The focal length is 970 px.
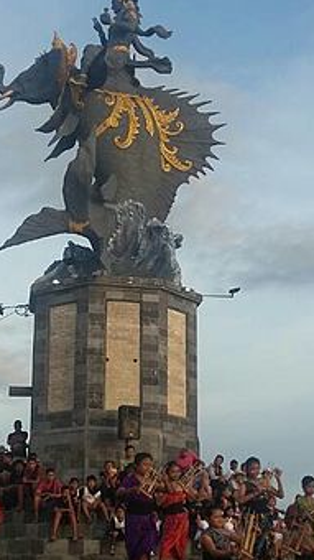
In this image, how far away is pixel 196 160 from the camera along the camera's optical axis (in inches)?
1152

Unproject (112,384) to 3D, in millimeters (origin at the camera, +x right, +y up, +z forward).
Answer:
(-1148, -2696, 24953)

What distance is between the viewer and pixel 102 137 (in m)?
27.9

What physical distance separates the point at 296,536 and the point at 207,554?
1478 mm

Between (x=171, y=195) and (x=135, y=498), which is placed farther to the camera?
(x=171, y=195)

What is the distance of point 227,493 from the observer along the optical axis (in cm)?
1936

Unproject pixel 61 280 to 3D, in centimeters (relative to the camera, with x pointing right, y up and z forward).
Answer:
(-257, -2, 2609)

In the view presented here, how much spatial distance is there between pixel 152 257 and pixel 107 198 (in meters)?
2.15

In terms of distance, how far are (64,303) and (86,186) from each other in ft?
11.8

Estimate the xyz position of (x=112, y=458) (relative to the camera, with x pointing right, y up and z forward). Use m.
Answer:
(-1.12, -4.48, 24.22)

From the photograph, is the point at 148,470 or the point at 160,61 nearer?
the point at 148,470

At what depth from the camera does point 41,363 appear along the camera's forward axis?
84.2 ft

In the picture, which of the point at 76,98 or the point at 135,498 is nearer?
the point at 135,498

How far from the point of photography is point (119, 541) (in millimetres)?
19134

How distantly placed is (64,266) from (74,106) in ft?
15.1

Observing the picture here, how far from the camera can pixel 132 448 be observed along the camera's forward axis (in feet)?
78.3

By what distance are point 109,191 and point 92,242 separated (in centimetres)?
163

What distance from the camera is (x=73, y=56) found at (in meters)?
27.7

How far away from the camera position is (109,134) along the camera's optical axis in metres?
27.9

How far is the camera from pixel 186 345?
2647cm

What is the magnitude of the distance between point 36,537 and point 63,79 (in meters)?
13.5
